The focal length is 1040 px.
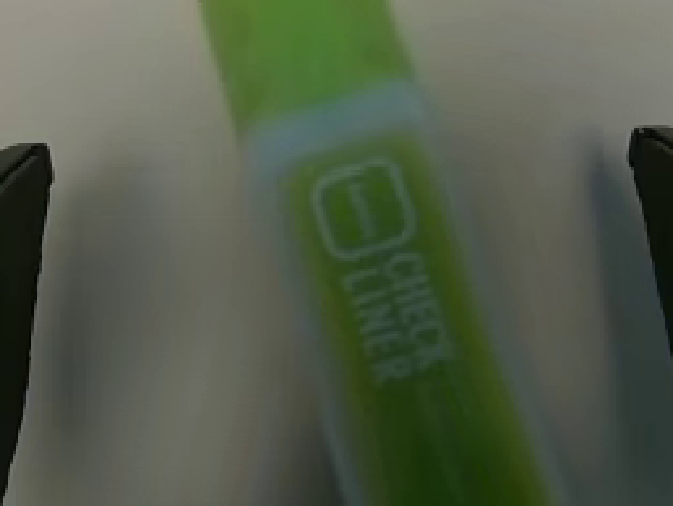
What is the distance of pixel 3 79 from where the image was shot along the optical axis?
0.546 ft

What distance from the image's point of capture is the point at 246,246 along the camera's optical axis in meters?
0.155

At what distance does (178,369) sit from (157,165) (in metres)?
0.032

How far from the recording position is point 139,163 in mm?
160

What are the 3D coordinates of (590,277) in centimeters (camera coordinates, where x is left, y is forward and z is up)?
(-3.5, 14.9, -0.3)

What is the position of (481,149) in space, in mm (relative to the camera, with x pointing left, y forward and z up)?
(-21, 155, 16)

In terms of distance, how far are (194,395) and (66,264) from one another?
0.029 m

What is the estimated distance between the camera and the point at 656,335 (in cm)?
14.6

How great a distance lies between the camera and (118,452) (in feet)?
0.492

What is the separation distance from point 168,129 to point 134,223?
16 millimetres

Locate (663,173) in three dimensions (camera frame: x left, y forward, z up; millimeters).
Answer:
(-37, 119, 9)

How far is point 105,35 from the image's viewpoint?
0.166m

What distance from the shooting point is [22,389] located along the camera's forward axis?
11.3 centimetres

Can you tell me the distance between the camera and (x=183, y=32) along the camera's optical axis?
0.541ft

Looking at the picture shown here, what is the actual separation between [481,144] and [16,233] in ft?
0.238

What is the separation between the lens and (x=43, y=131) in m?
0.163
